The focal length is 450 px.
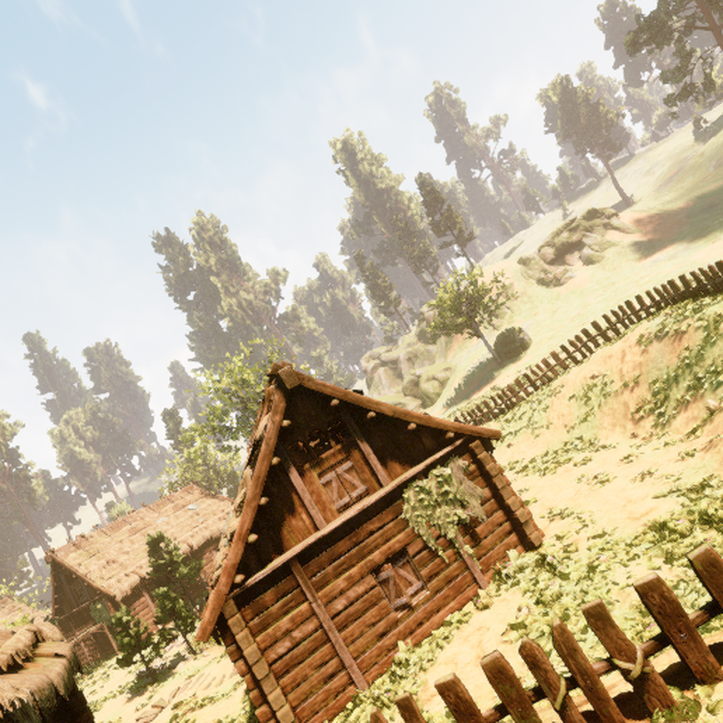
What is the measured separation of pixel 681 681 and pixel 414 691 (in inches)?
241

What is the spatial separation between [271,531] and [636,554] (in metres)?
8.44

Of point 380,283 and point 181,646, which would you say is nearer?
point 181,646

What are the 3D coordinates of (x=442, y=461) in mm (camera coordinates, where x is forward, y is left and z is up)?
(12597, -2291, -2880)

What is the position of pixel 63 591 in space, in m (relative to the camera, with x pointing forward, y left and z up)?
(30.34, 20.76, -16.16)

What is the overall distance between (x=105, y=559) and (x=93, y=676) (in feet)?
22.6

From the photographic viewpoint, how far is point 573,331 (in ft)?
129

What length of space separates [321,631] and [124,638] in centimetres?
1404

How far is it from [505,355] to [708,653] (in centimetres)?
4122

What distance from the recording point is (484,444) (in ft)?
43.0

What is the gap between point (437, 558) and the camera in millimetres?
11762

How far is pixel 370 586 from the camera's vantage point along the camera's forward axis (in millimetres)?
11064

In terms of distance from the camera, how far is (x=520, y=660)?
8370mm

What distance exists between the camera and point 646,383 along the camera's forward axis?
17135 mm

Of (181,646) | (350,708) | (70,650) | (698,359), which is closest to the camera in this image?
(70,650)

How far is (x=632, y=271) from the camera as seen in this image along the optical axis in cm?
4360

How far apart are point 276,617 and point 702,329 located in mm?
16315

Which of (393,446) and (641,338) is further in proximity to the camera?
(641,338)

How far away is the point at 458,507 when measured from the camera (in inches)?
483

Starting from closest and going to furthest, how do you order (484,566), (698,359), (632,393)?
(484,566)
(698,359)
(632,393)

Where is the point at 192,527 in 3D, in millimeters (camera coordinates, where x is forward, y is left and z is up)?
(34125, 13104, -12996)

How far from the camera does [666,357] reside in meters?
16.7

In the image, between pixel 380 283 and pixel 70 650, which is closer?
pixel 70 650
